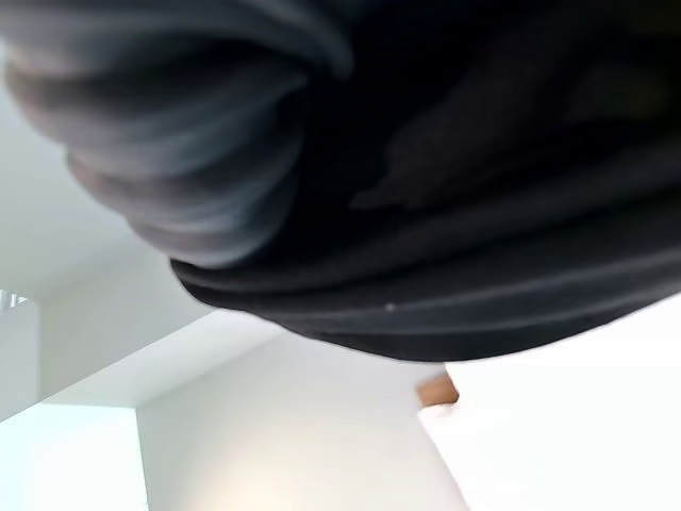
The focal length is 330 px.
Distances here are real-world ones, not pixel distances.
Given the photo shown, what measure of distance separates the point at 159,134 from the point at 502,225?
7.0cm

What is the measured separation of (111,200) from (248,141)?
0.119 feet

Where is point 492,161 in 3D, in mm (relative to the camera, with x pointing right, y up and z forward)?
(37, 24, 73)

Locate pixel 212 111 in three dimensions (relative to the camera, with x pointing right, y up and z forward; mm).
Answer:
(-21, 31, 64)

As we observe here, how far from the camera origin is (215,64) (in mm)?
61

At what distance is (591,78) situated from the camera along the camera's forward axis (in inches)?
3.23

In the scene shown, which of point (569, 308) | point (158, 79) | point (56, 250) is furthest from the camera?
point (56, 250)

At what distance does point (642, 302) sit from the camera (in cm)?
7.8

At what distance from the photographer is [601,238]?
0.211 feet

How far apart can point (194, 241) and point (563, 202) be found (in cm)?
8.3

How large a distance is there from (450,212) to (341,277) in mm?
30

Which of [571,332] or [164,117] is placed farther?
[571,332]

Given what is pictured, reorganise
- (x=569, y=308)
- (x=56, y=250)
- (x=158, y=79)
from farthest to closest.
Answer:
(x=56, y=250), (x=569, y=308), (x=158, y=79)

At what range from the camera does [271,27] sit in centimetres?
6.1

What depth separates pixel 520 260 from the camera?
70 millimetres

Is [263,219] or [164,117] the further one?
[263,219]

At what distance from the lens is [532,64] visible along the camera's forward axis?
7.4 cm

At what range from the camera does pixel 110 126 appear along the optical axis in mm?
62

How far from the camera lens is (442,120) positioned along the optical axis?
80mm

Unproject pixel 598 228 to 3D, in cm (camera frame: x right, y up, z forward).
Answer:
(5.2, 0.8, 6.4)

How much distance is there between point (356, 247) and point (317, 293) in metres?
0.016

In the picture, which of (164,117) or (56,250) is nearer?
(164,117)

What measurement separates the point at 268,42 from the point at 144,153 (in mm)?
32
